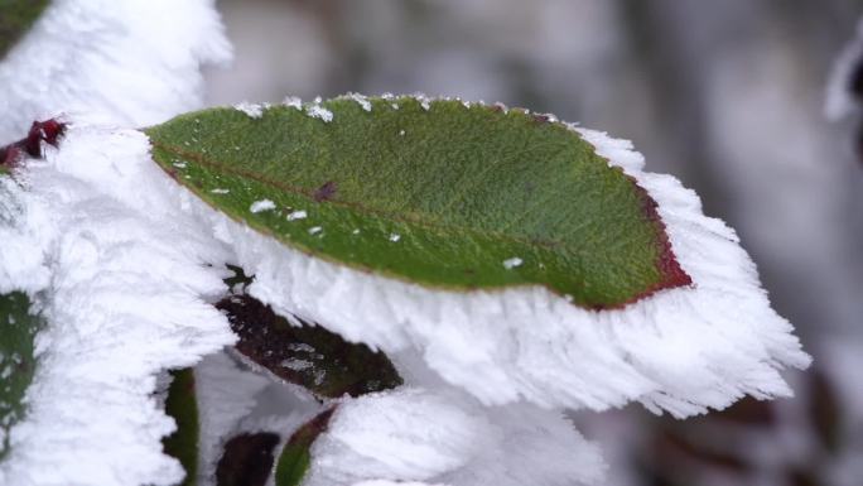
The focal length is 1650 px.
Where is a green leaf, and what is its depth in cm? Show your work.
Pixel: (430, 196)
Edge pixels: (150, 139), (665, 241)
Apparent size = √((665 - 150)² + (241 - 139)²) = 525 px
Physical size ≈ 5.1 cm
Distance = focal length · physical size / apparent size = 1650 · 5.1 / 525 = 16.0 cm
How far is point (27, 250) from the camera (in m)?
0.162
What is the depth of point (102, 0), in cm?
20.1
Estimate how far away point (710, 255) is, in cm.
16.4
